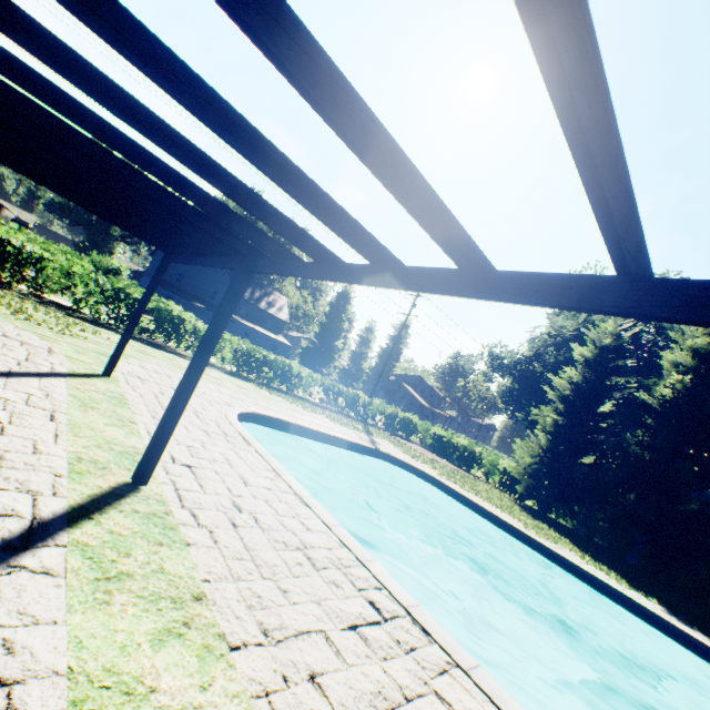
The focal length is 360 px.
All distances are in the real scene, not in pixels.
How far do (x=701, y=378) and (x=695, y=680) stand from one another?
43.7ft

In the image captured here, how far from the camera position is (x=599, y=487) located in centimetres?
1806

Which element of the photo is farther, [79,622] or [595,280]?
[79,622]

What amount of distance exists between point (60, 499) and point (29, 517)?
0.38 m

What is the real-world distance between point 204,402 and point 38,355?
3.64 metres

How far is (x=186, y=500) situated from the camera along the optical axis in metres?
4.36

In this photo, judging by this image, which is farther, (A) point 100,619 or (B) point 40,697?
(A) point 100,619

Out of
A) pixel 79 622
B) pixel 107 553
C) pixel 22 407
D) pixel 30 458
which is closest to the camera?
pixel 79 622

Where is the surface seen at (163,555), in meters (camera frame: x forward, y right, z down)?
(3.27, -1.76, 1.85)

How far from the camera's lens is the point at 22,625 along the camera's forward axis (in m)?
2.14

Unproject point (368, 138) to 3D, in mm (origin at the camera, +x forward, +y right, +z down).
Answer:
(1470, 57, -898)

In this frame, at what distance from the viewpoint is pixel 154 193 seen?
3.71m

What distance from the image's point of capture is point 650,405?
1794cm

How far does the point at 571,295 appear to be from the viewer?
159 centimetres

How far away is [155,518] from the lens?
3.75 m

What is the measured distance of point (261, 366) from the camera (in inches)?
778

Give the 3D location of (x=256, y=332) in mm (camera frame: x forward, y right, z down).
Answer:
(52438, -14502, -3359)

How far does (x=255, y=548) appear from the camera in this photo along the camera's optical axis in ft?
13.2

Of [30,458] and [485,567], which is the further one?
[485,567]

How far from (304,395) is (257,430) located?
11125mm

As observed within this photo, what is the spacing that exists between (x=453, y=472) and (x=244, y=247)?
18.6 metres

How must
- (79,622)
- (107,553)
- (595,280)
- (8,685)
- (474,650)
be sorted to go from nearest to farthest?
(595,280)
(8,685)
(79,622)
(107,553)
(474,650)

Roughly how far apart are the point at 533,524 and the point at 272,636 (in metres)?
14.9
